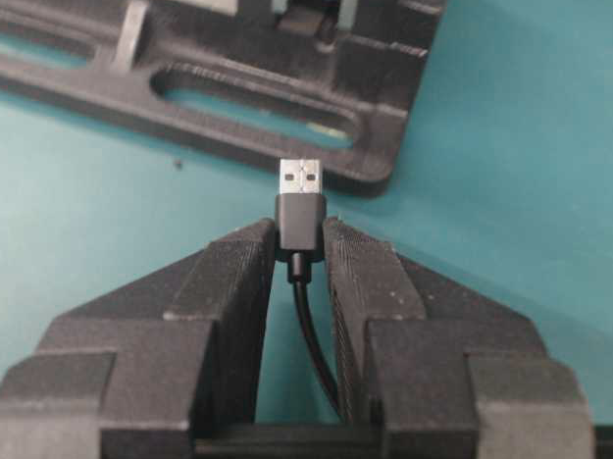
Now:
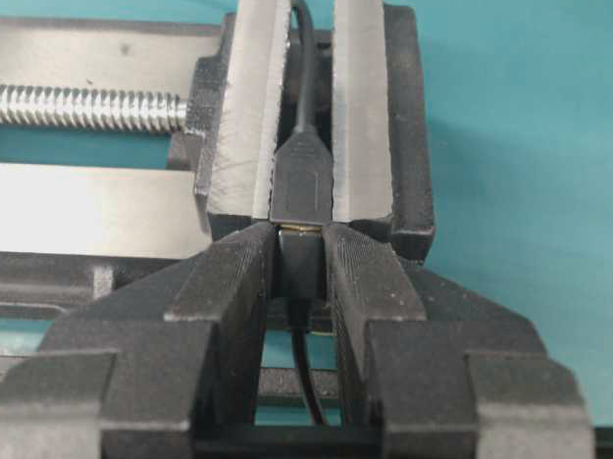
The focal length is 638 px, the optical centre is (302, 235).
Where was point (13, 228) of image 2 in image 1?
out of view
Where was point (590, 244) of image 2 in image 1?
[597, 122]
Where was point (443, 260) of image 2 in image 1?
[450, 102]
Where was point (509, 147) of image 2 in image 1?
[540, 33]
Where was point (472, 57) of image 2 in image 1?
out of view
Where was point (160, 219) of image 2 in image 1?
out of view
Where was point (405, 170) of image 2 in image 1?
out of view
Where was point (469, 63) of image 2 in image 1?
out of view
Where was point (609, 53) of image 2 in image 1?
out of view
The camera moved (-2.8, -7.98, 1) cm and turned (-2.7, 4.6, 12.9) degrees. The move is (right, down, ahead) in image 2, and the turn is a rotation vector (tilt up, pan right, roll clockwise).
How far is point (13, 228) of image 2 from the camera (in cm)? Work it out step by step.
Match in image 1: out of view, so can't triangulate
Estimated depth ≈ 19.3 cm
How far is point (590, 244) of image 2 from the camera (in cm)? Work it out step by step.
Match in image 1: (597, 122)
Lens distortion: small
Corrected for the turn = (597, 122) rotated by (2.7, -4.6, -12.9) degrees = (505, 39)
Disparity in y = 39 − 244 = -205 px
Pixels from centre = 39 − 235 = -196 px
Depth = (focal length × move down − pixels from centre × move ahead) ÷ disparity = (638 × (-7.98) − (-196) × 1) ÷ (-205) = (-5091.24 − (-196)) ÷ (-205) = -4895.24 ÷ (-205) = 23.9 cm
